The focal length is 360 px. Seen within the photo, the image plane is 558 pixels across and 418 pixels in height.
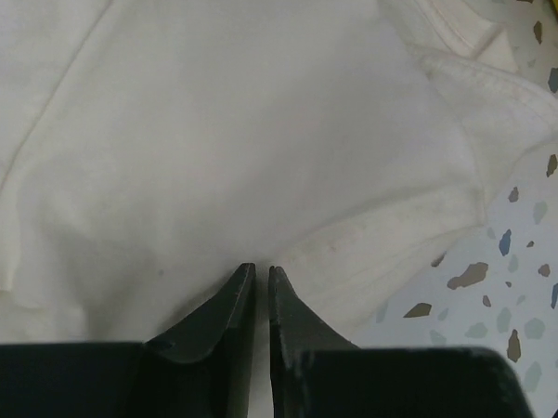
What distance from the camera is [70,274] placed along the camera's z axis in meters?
0.131

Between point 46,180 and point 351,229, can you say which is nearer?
point 46,180

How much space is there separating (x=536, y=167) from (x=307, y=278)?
6.71 inches

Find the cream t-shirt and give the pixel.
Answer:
(211,127)

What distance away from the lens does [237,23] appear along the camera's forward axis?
0.152 metres

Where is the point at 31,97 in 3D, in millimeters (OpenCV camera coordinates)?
(-88, -39, 128)

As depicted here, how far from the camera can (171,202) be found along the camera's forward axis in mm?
144

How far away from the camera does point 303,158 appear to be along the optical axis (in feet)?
0.532

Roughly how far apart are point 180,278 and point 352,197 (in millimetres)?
83

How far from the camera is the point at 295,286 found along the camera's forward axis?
0.158 metres

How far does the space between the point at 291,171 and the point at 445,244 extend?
0.094m

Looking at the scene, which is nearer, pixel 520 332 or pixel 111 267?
pixel 111 267

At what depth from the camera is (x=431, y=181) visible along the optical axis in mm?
172

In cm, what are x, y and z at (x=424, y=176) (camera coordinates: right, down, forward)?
(6.9, -1.5, 17.1)

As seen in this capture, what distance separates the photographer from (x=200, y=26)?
0.480ft

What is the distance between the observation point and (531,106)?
173 millimetres

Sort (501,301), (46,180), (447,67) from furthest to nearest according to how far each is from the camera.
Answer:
1. (501,301)
2. (447,67)
3. (46,180)

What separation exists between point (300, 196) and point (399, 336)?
96 mm
